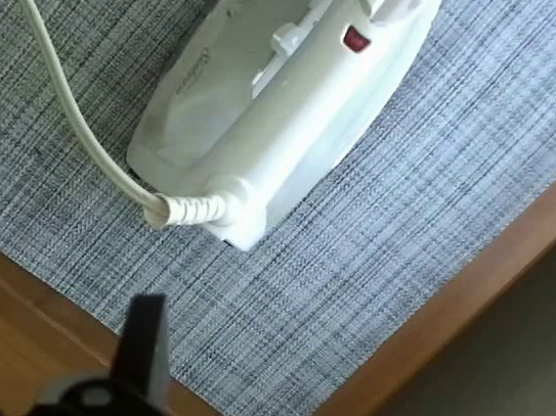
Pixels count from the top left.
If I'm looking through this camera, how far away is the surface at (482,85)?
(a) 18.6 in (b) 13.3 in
(a) 18.6 in

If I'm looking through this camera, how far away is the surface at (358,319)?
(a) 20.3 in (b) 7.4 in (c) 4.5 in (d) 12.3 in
(a) 20.3 in

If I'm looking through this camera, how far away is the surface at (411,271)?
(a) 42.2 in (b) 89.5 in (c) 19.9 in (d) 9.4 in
(c) 19.9 in

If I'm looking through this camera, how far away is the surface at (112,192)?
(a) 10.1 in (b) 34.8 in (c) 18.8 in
(c) 18.8 in

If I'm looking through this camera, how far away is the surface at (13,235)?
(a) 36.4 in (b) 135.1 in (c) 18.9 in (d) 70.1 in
(c) 18.9 in

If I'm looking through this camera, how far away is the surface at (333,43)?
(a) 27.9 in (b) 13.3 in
(b) 13.3 in

